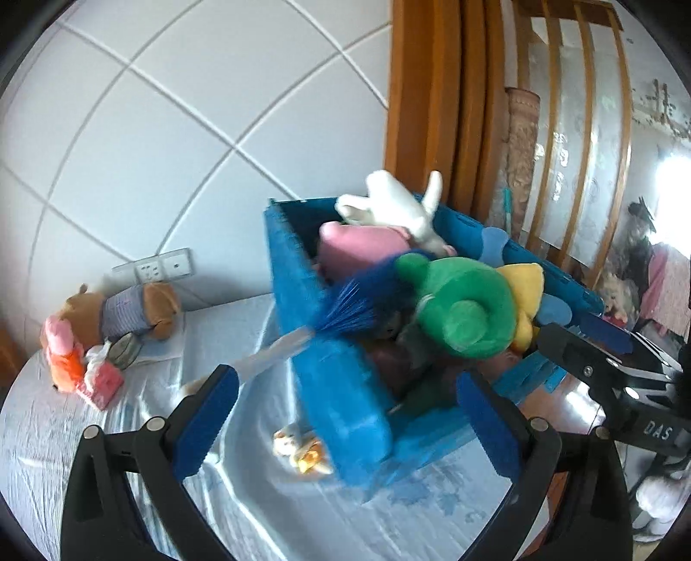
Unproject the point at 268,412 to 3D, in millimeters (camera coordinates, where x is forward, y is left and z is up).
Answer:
(451, 143, -228)

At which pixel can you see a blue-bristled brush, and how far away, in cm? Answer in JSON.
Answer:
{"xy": [346, 313], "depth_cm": 18.9}

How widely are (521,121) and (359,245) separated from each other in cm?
107.1

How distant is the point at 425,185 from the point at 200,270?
732mm

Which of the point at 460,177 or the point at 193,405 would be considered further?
the point at 460,177

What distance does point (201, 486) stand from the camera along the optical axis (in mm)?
302

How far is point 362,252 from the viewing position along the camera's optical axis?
381 mm

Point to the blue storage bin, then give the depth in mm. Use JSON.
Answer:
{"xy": [346, 401], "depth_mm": 169}

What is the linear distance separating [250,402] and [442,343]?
1.317ft

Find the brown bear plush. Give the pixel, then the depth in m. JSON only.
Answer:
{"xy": [125, 307], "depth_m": 0.504}

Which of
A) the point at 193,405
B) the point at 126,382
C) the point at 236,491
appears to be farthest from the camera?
the point at 126,382

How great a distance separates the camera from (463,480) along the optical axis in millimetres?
334

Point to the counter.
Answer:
(209,503)

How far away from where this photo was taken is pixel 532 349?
0.245m

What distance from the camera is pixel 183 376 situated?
49.4cm

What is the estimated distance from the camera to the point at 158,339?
57.3cm

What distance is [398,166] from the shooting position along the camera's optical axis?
0.702 meters

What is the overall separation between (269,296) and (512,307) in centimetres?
67.6

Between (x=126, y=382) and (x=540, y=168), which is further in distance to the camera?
(x=540, y=168)

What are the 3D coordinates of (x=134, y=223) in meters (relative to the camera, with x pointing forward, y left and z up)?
(0.532, 0.561, 0.184)

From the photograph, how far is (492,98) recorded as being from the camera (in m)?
0.648
